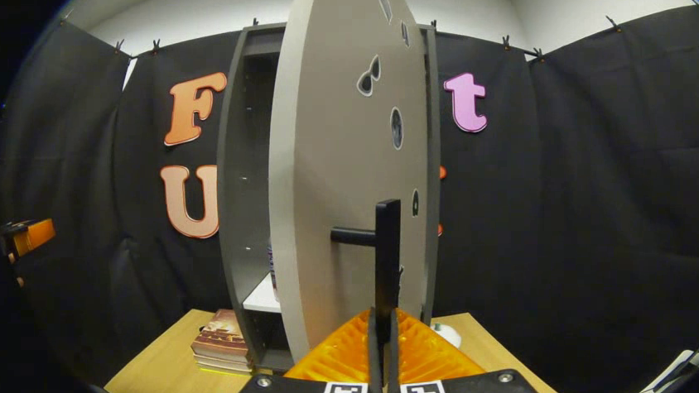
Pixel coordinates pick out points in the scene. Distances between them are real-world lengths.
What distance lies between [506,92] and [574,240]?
2.657ft

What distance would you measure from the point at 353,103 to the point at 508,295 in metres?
1.255

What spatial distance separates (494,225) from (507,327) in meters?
0.644

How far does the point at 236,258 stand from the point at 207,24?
1522 mm

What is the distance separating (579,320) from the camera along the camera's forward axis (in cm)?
67.3

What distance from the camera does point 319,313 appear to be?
13.9 centimetres

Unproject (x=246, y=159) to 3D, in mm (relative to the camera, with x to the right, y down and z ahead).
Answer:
(-235, -93, 563)

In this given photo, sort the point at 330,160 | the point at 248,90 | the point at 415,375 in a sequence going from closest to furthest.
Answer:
the point at 415,375 < the point at 330,160 < the point at 248,90

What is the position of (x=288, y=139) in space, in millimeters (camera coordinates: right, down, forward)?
(-30, -31, 122)

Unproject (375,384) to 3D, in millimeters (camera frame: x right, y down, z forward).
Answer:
(6, 75, 71)

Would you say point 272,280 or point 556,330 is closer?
point 272,280

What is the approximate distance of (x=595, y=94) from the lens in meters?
0.648

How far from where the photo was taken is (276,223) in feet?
0.409

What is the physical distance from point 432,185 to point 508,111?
857mm

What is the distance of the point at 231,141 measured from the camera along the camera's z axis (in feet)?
1.639

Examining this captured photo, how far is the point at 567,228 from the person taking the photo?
83.2 centimetres

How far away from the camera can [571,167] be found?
820mm

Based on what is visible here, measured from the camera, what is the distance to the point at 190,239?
0.938m

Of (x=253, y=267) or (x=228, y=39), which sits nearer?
(x=253, y=267)

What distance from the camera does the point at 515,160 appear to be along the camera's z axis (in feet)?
3.187

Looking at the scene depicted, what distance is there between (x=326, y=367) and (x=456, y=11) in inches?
83.45

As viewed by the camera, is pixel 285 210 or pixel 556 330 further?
pixel 556 330

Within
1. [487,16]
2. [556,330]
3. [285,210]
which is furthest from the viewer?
[487,16]
